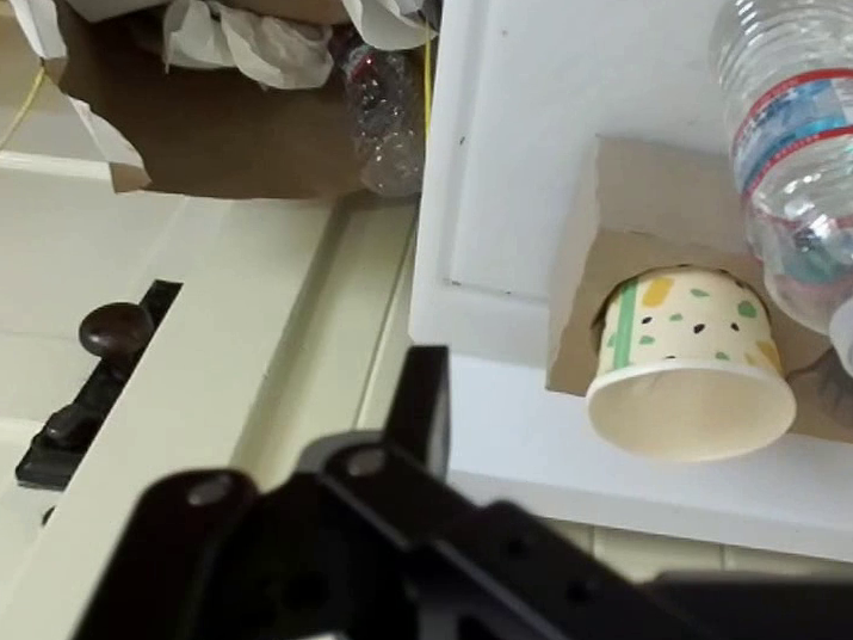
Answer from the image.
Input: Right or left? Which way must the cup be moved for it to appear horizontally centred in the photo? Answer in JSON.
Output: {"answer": "left"}
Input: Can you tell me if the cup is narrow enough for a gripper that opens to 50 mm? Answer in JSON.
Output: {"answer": false}
